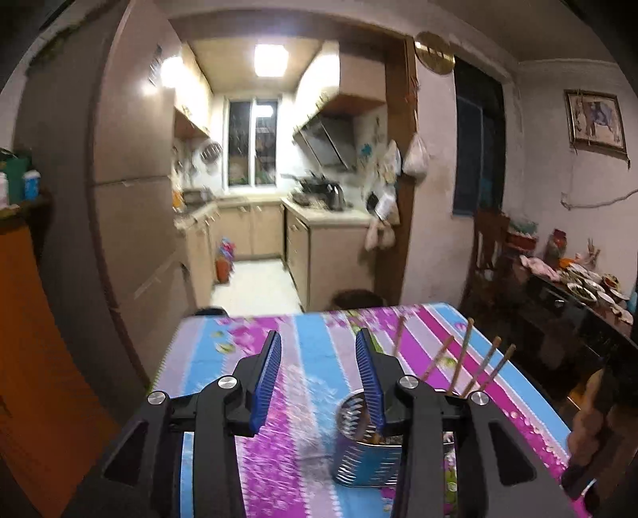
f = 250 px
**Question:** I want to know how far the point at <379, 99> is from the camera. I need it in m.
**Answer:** 1.35 m

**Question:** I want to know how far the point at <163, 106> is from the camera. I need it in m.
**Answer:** 0.68 m

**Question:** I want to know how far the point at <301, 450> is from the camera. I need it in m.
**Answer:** 0.29 m

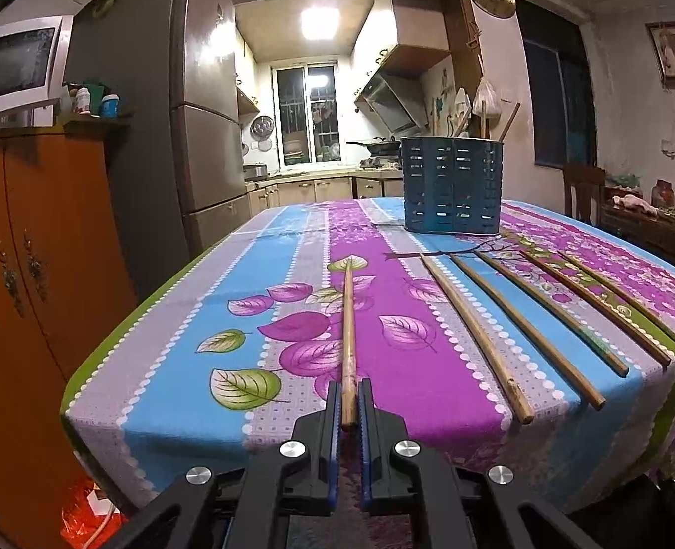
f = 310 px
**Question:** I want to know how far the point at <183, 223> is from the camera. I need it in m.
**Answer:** 0.86 m

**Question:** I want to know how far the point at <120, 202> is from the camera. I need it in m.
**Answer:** 0.82 m

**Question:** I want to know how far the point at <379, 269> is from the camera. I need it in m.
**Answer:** 0.30 m

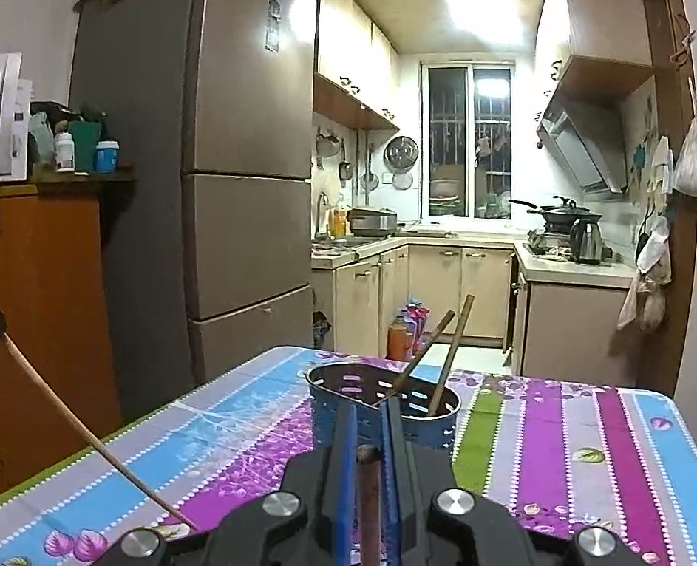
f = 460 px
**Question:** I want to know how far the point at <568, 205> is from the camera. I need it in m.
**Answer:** 2.28 m

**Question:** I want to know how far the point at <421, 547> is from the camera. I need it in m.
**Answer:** 0.07 m

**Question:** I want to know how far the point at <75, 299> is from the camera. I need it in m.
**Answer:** 0.95 m

